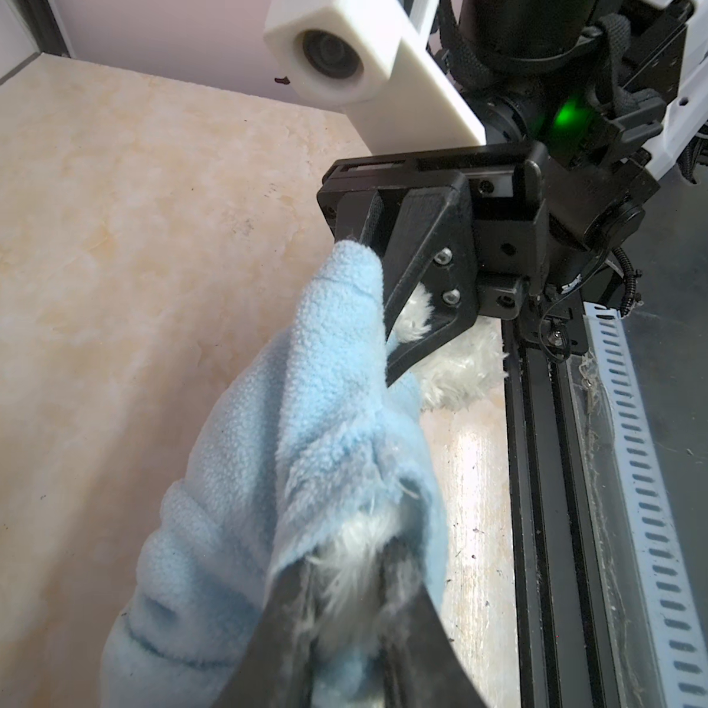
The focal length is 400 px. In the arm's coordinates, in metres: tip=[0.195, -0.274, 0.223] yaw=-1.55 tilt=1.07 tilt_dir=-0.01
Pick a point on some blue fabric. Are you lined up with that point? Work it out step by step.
Blue fabric: pixel (312, 448)
Going straight down, the gripper lands at: (341, 565)
Offset right in the image ≈ -0.007 m
Offset up in the image ≈ 0.022 m
Image right, in the arm's axes = (cos(yaw), sin(yaw)) = (cos(-1.55), sin(-1.55)) = (0.021, -1.000)
Image up, in the arm's axes = (-sin(yaw), cos(yaw)) = (1.000, 0.021)
Move = offset right × image right + offset up × image up = -0.007 × (0.021, -1.000) + 0.022 × (1.000, 0.021) = (0.022, 0.007) m
Target = tip + move = (0.195, -0.274) + (0.022, 0.007) = (0.217, -0.267) m
Distance to move = √(0.022² + 0.007²) = 0.023 m
Lined up (within 0.02 m)? 0.023 ≥ 0.02, so no
